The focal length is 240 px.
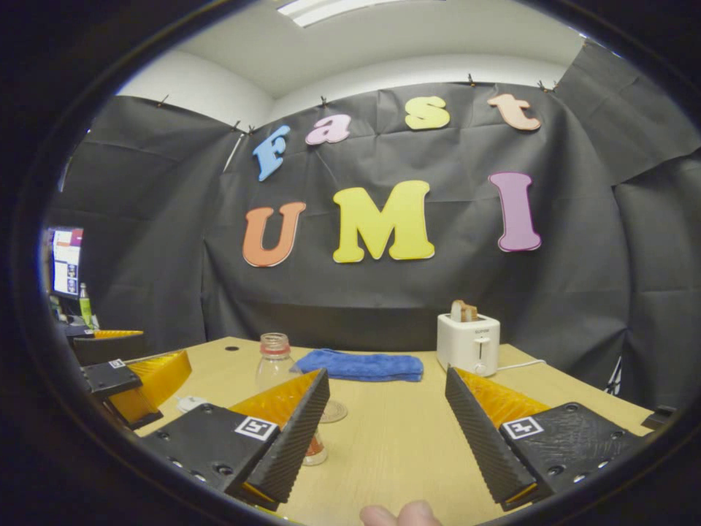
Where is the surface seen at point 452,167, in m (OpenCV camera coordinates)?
(0.360, -0.405, 0.737)

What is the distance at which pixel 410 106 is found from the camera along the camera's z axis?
0.888 metres

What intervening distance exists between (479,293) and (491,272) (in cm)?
8.2

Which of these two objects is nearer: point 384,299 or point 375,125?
point 384,299

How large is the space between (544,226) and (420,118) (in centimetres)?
76.1

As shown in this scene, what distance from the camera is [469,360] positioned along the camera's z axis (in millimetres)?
436

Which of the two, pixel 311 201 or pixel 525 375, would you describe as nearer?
pixel 525 375

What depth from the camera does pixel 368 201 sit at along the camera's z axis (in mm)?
840

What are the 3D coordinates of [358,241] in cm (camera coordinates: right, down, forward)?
(2.9, -8.6, 82.5)

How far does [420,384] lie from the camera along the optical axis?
0.473m

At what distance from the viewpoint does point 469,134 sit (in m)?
0.732

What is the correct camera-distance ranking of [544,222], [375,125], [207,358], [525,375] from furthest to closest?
[375,125]
[207,358]
[544,222]
[525,375]

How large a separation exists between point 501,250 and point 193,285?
145.3cm

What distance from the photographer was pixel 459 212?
2.270 ft

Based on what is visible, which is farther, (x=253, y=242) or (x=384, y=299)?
(x=253, y=242)

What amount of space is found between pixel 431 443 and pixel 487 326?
0.310m

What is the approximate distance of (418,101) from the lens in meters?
0.880

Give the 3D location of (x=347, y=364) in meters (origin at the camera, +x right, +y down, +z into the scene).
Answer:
(-0.019, 0.327, 0.610)

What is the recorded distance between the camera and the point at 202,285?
1.145 m

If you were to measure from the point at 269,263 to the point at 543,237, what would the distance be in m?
1.047

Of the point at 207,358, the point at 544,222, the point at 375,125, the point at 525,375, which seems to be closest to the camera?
the point at 525,375

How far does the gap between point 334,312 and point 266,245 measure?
47.6 cm

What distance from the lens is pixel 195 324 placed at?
1.055 m
